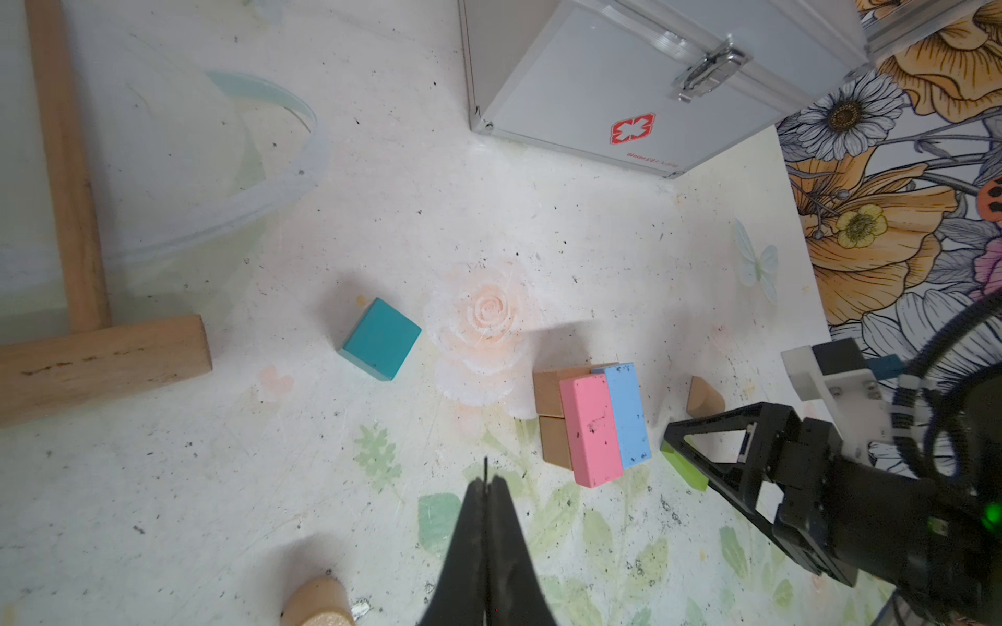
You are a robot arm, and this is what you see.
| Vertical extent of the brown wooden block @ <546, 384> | 3.0cm |
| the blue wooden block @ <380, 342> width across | 2.9cm |
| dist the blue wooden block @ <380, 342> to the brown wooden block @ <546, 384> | 11.9cm |
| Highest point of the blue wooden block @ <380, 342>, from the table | 3.0cm |
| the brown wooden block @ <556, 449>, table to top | 2.5cm |
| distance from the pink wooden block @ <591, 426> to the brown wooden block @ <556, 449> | 3.4cm |
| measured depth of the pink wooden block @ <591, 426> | 21.8cm |
